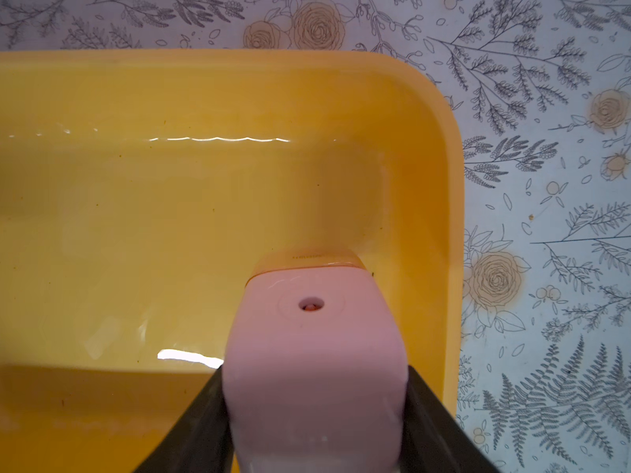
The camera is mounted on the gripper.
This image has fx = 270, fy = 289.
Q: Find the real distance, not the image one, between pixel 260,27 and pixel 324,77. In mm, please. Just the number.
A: 99
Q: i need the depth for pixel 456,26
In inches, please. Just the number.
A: 7.6
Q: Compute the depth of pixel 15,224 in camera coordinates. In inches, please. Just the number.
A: 7.9
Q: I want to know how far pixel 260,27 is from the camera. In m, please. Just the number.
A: 0.190
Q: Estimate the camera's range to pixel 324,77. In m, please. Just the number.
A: 0.132
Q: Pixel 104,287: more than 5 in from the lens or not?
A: yes
